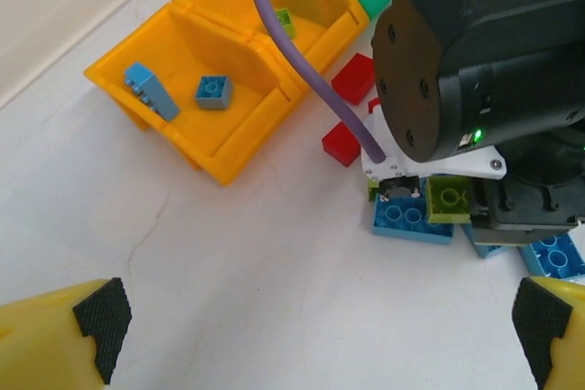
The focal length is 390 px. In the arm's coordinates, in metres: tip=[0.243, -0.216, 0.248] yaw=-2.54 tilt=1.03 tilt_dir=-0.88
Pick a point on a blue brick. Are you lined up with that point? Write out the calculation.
Blue brick: pixel (554, 257)
Going straight down, the gripper lands at: (363, 368)
Gap right in the image ≈ 0.151 m
Gap up in the image ≈ 0.071 m
Image right, in the arm's axes = (cos(yaw), sin(yaw)) = (cos(-2.54), sin(-2.54)) = (-0.824, -0.566)
Image up, in the arm's axes = (-sin(yaw), cos(yaw)) = (0.566, -0.824)
Move = gap right × image right + gap up × image up = 0.151 × (-0.824, -0.566) + 0.071 × (0.566, -0.824) = (-0.084, -0.144) m
Goal = tip + move = (0.243, -0.216) + (-0.084, -0.144) = (0.159, -0.360) m
Length of the move = √((-0.084)² + (-0.144)²) = 0.167 m
Lined up (within 0.02 m)? 0.167 ≥ 0.02, so no
